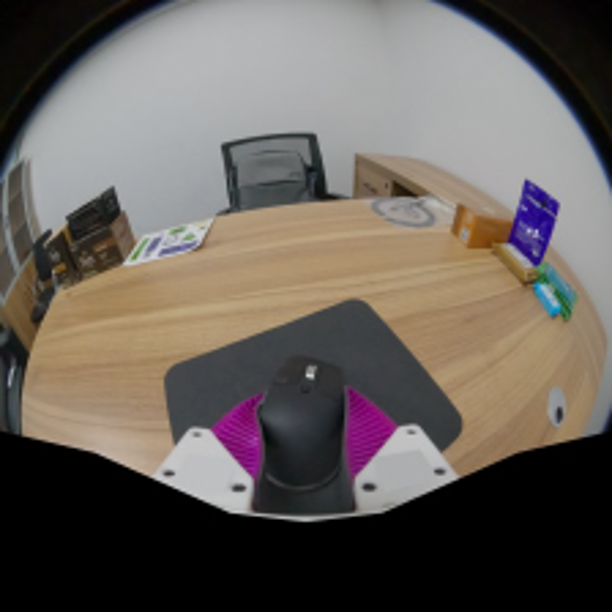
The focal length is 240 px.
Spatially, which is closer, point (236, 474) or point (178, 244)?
point (236, 474)

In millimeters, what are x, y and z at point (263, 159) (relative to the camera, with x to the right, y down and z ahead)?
(-161, -547, 773)

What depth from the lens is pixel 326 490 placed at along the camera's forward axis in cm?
14.5

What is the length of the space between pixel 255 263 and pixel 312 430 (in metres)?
0.289

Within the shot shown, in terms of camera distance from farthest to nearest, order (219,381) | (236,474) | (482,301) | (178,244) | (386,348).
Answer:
(178,244), (482,301), (386,348), (219,381), (236,474)

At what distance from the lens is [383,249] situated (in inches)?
15.10

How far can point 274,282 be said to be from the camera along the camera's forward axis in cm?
32.7

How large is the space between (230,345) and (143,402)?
4.90 inches

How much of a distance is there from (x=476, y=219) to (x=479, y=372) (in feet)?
1.035

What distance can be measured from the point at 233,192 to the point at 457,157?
1.155 meters

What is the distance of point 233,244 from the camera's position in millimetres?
408

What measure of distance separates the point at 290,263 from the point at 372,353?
0.190m

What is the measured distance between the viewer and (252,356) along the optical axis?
0.240 m

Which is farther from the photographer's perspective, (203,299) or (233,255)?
(233,255)

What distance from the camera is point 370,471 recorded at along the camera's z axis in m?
0.069

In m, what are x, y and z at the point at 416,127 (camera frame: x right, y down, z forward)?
(0.730, -1.178, 1.109)

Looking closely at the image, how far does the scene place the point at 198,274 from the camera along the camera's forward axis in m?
0.350

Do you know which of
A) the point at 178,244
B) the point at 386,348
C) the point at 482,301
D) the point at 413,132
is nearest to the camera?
the point at 386,348

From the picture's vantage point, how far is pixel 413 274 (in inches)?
13.19

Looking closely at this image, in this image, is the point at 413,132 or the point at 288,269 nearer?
the point at 288,269

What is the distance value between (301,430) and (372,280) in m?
0.252

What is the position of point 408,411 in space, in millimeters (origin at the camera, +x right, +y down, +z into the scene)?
(94, 98, 190)

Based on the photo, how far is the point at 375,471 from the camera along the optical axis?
69 mm
